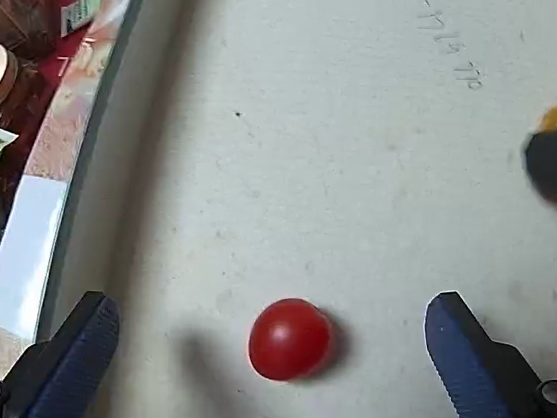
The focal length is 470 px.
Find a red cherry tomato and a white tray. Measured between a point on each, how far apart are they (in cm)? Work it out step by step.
Red cherry tomato: pixel (289, 335), depth ≈ 11.6 cm
White tray: pixel (335, 70), depth ≈ 16.7 cm
Offset across the image ≈ 8.2 cm
Depth offset = 16.7 − 11.6 = 5.1 cm
Distance = √(offset across the image² + depth offset²) = √(8.2² + 5.1²) = 9.7 cm
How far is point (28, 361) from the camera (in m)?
0.080
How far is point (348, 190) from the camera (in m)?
0.149
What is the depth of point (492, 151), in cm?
14.8
